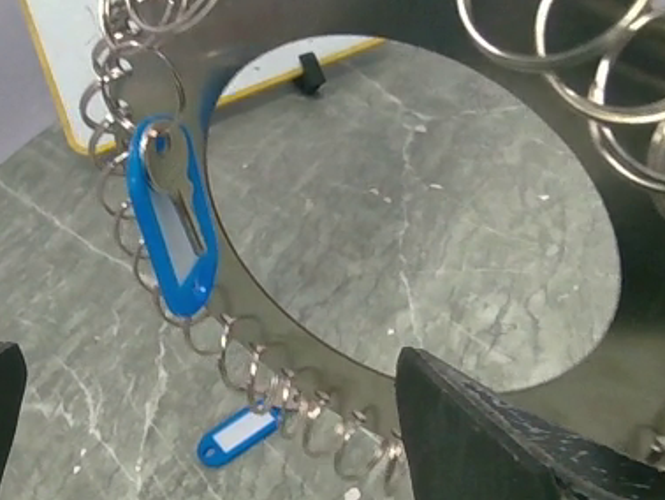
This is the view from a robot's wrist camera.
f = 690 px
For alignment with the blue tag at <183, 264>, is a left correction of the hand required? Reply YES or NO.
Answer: YES
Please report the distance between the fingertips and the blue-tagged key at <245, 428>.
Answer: approx. 20.0 centimeters
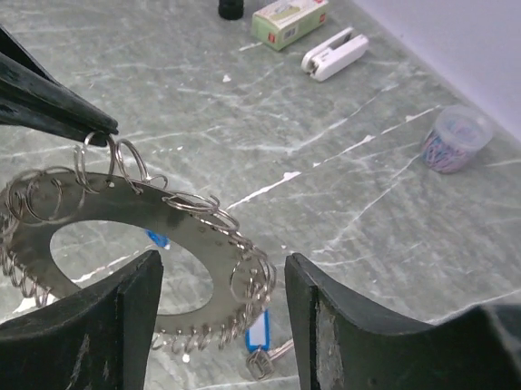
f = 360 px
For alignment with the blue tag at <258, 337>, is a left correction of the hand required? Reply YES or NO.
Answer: NO
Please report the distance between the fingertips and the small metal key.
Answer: approx. 20.6 centimeters
